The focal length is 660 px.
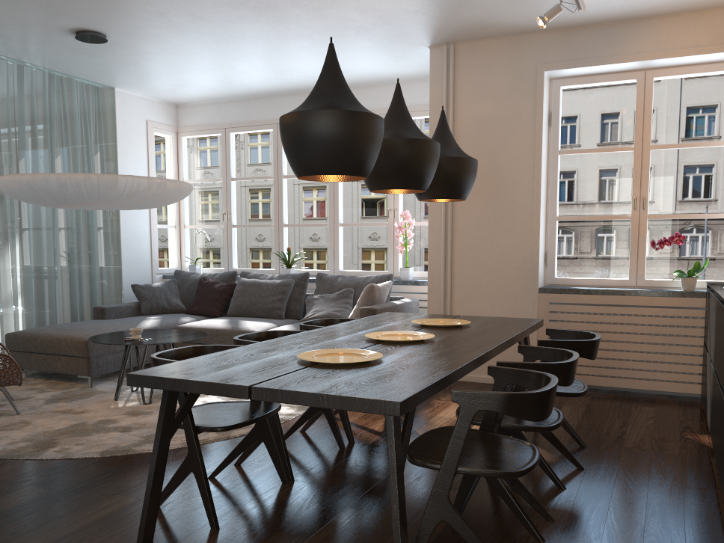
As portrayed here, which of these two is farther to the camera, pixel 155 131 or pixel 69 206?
pixel 155 131

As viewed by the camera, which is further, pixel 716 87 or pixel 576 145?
pixel 576 145

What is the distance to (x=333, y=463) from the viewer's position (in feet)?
11.3

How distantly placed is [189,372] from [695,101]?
183ft

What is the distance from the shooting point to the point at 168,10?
15.7 ft

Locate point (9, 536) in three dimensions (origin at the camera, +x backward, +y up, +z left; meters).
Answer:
(-2.57, -1.05, 1.40)

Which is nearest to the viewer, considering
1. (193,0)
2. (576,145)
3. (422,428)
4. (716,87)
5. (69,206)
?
(422,428)

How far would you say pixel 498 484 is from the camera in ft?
8.54

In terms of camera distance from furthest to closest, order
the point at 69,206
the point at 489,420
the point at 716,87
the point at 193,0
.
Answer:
the point at 716,87, the point at 69,206, the point at 193,0, the point at 489,420

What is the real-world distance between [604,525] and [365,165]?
1.75m

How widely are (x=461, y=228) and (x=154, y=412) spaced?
111 inches

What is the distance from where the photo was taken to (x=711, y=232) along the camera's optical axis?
49281mm

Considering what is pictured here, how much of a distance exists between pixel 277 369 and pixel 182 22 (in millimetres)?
3509

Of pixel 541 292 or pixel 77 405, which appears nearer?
pixel 77 405

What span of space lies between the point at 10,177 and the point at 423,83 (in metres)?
3.81

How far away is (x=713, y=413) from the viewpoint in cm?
357

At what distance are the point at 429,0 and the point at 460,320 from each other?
86.4 inches

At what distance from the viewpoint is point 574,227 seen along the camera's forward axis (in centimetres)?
5425

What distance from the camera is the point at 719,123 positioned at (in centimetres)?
4934

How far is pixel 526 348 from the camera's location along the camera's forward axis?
314 centimetres

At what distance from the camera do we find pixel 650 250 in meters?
51.3

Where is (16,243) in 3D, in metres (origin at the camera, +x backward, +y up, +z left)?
(-6.00, 0.25, 3.10)

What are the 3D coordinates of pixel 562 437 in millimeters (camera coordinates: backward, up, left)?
(-3914, -997, -1205)
